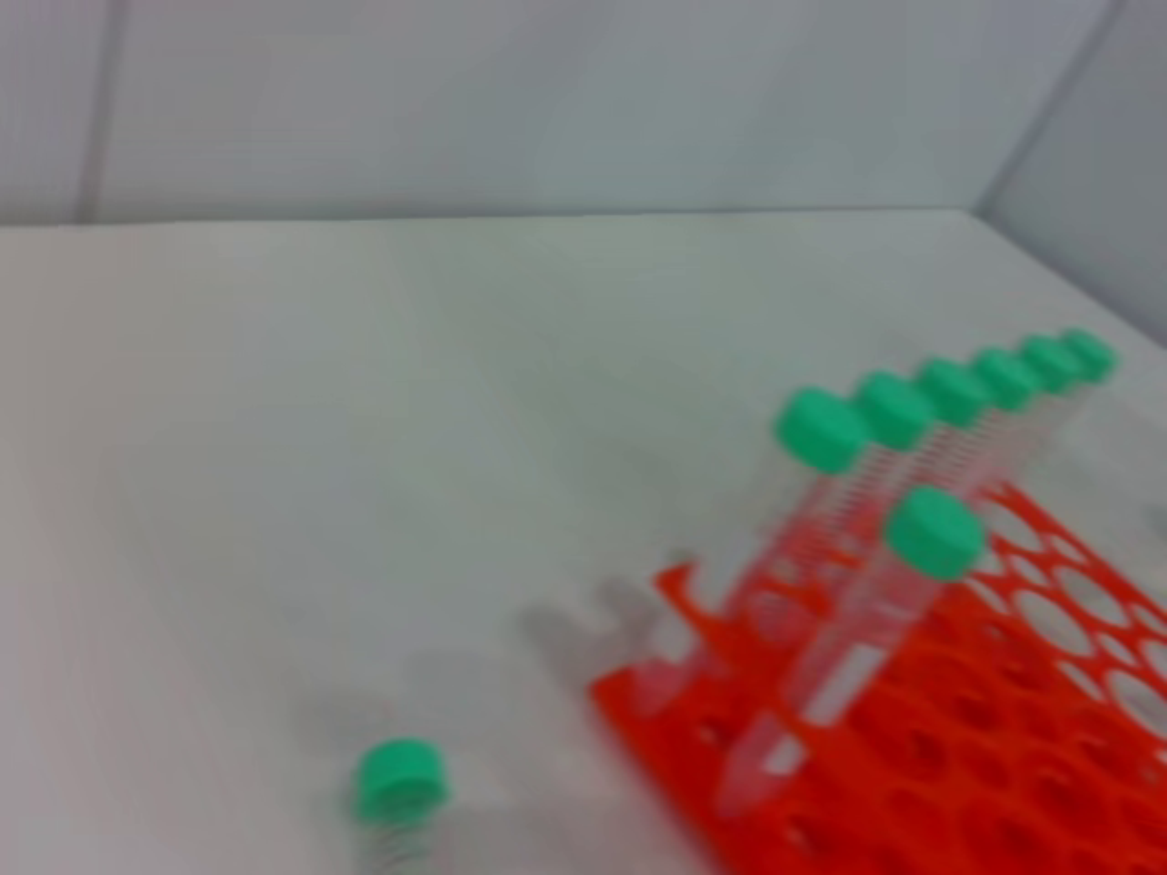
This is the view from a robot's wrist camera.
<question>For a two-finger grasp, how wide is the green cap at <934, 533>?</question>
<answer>2.0 centimeters</answer>
